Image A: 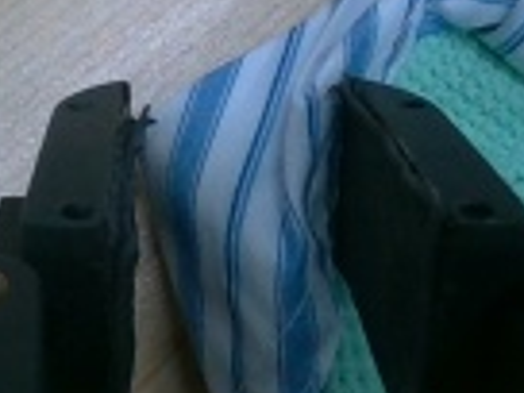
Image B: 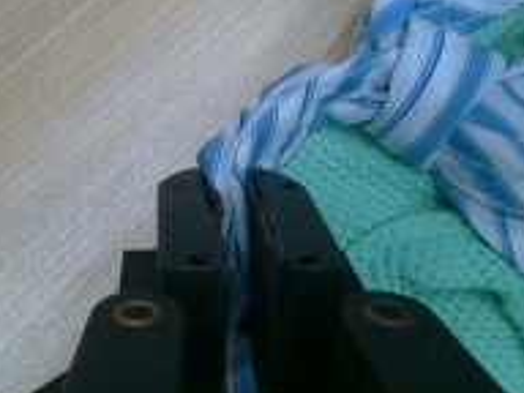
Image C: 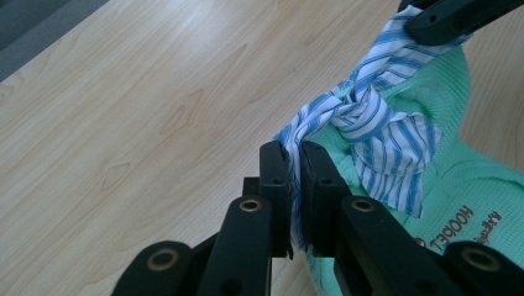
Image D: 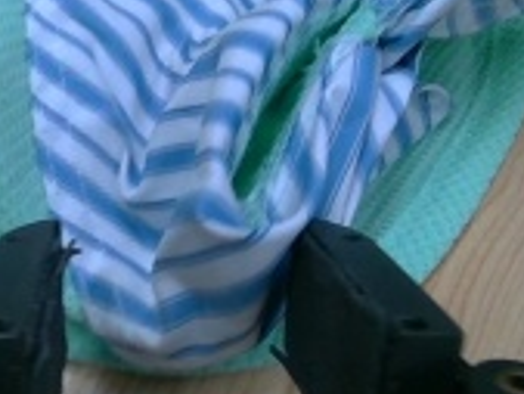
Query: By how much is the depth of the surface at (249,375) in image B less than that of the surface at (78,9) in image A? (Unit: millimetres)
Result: 28 mm
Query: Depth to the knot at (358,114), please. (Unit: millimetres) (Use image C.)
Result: around 101 mm
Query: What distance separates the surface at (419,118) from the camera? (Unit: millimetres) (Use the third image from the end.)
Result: around 115 mm
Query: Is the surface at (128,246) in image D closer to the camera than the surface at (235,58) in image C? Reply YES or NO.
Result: YES
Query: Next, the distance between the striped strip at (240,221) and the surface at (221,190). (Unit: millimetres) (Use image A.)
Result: around 4 mm
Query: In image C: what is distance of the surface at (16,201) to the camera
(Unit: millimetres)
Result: around 234 mm
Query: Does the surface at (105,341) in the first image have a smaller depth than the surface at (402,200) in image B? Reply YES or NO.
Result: YES
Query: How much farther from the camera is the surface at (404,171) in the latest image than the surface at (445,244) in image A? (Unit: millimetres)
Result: 96 mm
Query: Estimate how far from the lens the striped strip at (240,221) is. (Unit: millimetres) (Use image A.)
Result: around 87 mm
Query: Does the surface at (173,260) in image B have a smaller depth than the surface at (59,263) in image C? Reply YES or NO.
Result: YES
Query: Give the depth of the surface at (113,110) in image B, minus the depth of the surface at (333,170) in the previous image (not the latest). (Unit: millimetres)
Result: 46 mm
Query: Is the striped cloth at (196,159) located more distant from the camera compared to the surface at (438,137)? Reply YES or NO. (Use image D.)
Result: NO
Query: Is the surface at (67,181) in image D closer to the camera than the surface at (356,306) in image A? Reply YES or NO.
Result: NO
